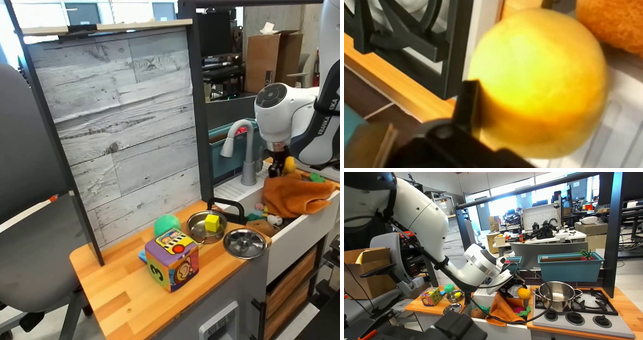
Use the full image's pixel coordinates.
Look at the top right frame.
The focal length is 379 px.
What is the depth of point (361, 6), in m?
0.213
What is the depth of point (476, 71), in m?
0.152
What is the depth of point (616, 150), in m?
0.195
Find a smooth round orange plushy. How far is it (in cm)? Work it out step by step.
Location: (540, 83)
Edges: (470, 66), (606, 101)
Size in pixels = sqrt((606 - 470)^2 + (101 - 66)^2) = 140 px
Actual size: about 5.6 cm
Depth = focal length * actual size / size in pixels = 379 * 5.6 / 140 = 15.2 cm
